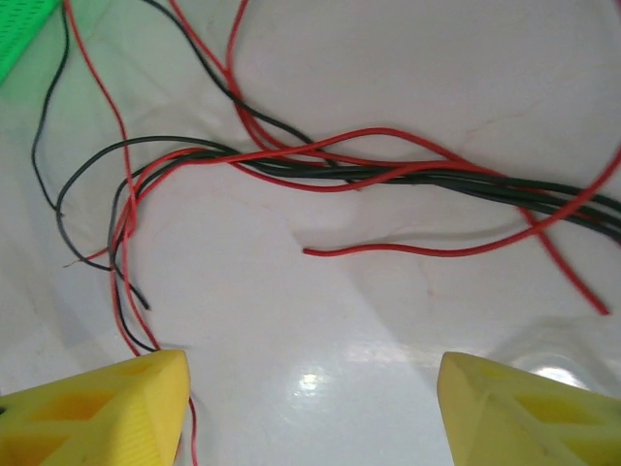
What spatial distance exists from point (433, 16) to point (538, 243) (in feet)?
0.351

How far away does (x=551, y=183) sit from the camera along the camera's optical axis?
0.150m

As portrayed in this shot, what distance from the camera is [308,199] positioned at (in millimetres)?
215

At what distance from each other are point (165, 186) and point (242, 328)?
116mm

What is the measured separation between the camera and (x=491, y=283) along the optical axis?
0.560 feet

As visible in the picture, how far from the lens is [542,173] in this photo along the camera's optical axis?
0.502 feet

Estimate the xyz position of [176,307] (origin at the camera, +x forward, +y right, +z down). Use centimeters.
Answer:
(29.7, -10.4, 5.8)

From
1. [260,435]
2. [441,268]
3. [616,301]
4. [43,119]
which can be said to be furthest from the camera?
[43,119]

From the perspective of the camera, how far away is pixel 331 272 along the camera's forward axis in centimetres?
21.5

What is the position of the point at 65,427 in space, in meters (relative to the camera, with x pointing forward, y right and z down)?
(0.059, -0.038, 0.031)

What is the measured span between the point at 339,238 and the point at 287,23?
4.63 inches

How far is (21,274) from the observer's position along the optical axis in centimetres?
44.3

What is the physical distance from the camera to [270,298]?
0.243 m

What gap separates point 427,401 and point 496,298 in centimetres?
6.8

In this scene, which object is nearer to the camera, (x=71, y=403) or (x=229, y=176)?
(x=71, y=403)

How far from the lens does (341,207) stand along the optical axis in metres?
0.205

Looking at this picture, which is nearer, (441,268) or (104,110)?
(441,268)
